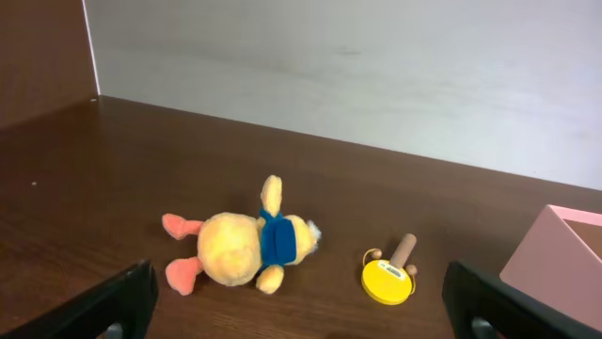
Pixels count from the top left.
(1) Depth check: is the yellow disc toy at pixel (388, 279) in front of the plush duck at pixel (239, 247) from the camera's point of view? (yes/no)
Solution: no
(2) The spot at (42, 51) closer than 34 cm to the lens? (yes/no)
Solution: no
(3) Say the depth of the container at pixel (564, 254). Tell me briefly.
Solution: 27.7 cm, roughly.
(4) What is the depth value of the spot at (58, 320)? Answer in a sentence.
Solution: It's about 6.1 cm away.
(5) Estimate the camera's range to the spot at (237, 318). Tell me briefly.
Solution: About 26.4 cm.
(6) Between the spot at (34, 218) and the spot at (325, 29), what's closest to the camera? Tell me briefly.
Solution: Closer: the spot at (34, 218)
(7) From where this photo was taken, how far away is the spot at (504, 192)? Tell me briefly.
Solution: About 52.6 cm.
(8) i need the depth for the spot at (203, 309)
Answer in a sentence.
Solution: The spot at (203, 309) sits about 26.7 cm away.
